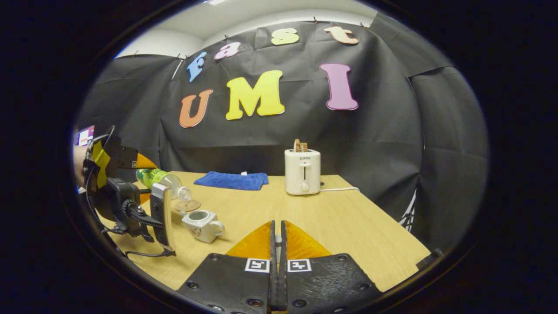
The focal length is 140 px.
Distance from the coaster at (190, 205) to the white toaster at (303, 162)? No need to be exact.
About 40 centimeters, straight-line.
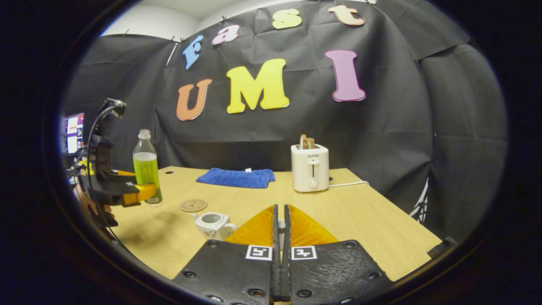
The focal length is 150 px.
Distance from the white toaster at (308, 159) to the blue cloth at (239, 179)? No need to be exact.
About 34 centimeters, straight-line.
